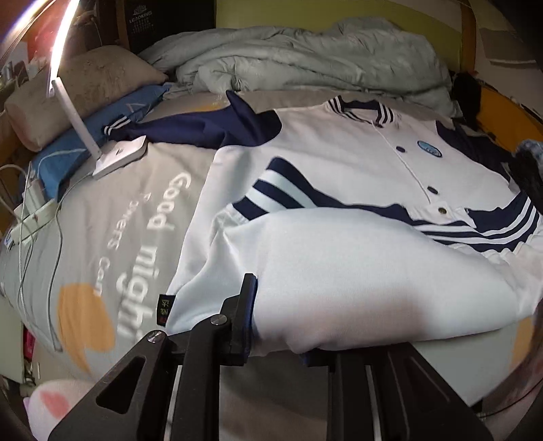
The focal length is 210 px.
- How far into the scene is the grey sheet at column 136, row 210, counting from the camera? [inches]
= 8.7
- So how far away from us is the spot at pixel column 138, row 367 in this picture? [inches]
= 2.0
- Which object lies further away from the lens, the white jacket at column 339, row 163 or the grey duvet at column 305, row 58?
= grey duvet
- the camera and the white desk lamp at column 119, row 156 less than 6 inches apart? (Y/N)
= N
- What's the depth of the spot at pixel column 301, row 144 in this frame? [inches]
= 12.2
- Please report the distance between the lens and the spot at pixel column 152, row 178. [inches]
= 10.5
